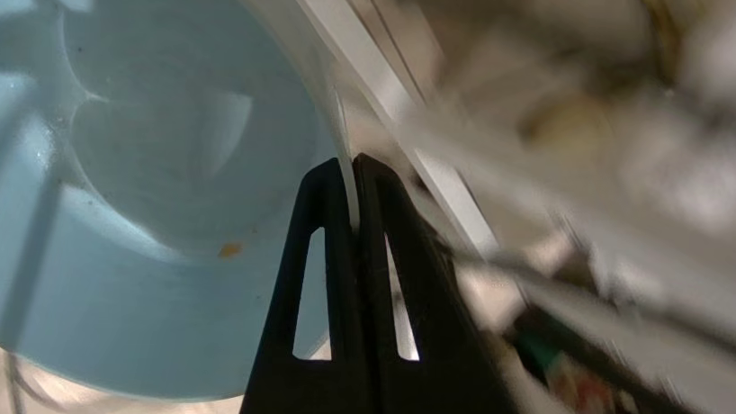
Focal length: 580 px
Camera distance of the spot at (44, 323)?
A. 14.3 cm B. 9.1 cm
A
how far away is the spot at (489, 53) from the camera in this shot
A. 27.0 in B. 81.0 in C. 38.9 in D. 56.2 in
A
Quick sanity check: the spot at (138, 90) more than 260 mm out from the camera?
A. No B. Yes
A
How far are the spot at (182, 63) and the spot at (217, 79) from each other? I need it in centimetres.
1.0 cm
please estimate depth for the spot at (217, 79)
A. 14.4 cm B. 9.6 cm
A
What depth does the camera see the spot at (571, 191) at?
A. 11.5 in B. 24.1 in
A
